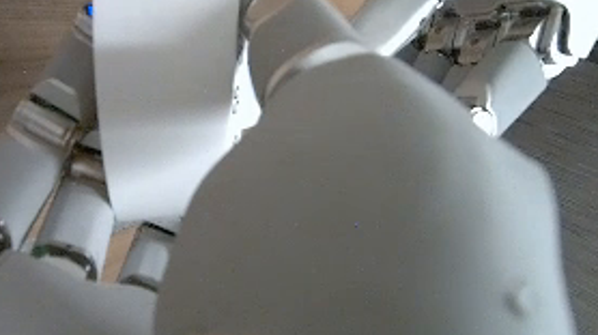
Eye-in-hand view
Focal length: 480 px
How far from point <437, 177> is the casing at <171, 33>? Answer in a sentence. I'd say 7.0 cm.
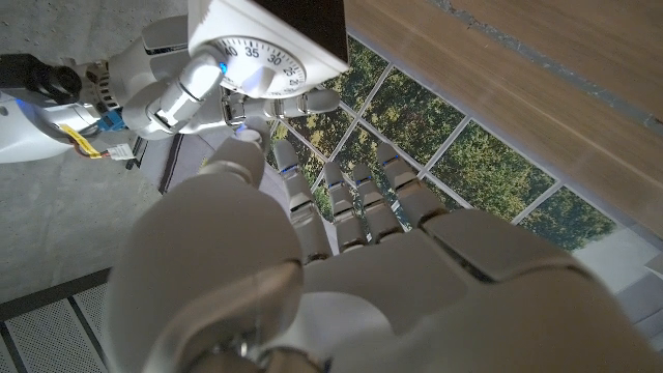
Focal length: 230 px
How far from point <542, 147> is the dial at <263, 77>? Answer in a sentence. I'd say 48.8 cm.
